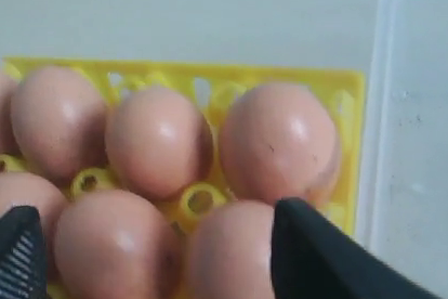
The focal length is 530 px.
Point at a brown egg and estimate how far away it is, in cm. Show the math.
Position in the image: (116, 248)
Edge pixels: (67, 208), (164, 298)
Apparent span = √((164 - 67)² + (298 - 208)²) = 132 px
Actual span ≈ 4.3 cm
Depth = focal length · actual span / apparent span = 530 · 4.3 / 132 = 17.3 cm
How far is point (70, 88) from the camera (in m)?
0.215
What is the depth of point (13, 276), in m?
0.092
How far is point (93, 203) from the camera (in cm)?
17.6
